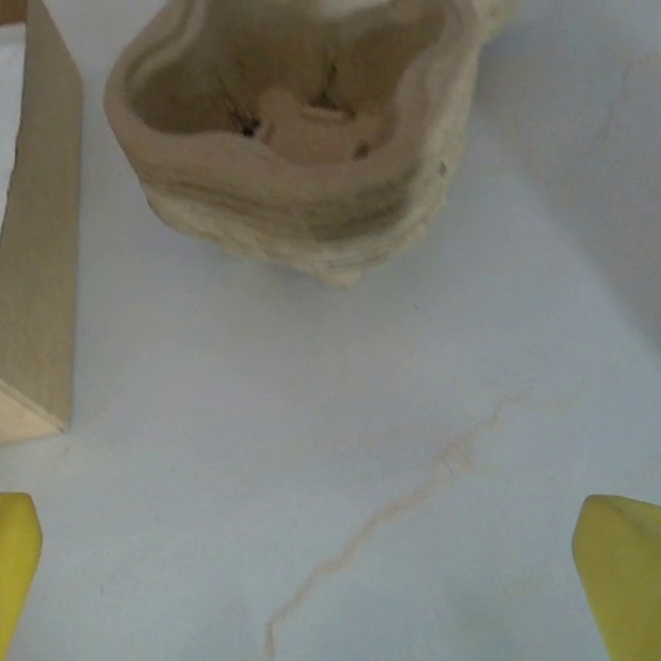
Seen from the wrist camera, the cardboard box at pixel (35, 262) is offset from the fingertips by 96 mm left.
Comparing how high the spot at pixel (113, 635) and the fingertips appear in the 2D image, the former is lower.
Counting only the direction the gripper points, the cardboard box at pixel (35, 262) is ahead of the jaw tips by 111 mm.
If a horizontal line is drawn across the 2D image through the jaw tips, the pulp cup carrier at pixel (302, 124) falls above it.
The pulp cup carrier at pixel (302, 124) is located 145 mm from the end effector's fingertips.
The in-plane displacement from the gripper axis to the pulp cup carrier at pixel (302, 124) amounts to 2 mm left and 51 mm up.
